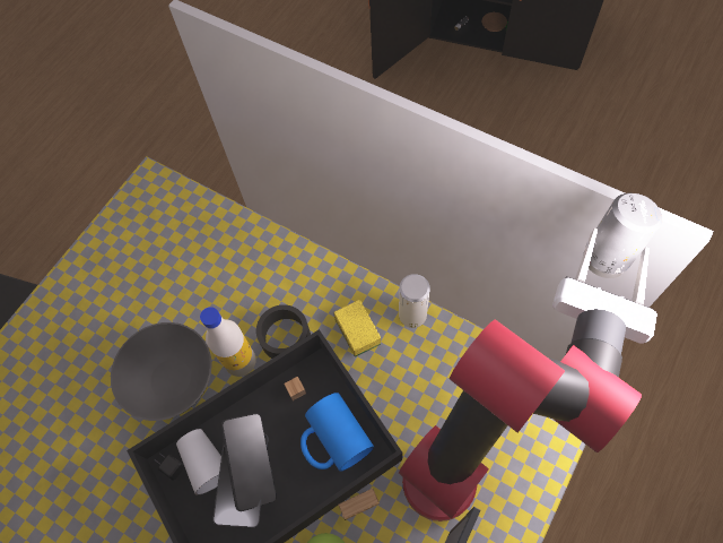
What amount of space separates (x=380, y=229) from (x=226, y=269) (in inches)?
18.25

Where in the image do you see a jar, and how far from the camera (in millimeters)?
(624, 234), 989 millimeters

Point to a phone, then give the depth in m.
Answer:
[247, 462], 1.105 m

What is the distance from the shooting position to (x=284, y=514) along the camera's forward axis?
1141mm

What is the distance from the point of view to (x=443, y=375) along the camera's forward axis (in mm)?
1234

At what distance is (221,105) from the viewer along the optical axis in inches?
61.83

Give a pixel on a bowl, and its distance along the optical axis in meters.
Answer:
(160,371), 1.257 meters

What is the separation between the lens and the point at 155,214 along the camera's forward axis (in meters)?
1.407

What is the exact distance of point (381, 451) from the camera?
1.178 metres

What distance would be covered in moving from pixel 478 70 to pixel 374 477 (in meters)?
1.953

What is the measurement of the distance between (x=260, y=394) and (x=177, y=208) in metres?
0.445

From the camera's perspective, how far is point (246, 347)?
1.184 meters

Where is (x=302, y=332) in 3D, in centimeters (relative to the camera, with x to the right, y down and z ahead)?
(-10.8, 11.0, 123.1)

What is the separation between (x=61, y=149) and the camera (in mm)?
2591

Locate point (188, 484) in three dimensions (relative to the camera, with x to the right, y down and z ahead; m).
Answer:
(-0.301, 0.369, 1.169)

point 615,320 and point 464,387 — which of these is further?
point 615,320

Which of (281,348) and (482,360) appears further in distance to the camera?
(281,348)

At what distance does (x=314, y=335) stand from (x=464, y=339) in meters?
0.284

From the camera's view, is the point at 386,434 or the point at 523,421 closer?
the point at 523,421

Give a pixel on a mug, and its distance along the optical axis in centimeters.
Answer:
(336, 433), 112.5 centimeters

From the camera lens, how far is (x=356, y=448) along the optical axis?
1.113 meters
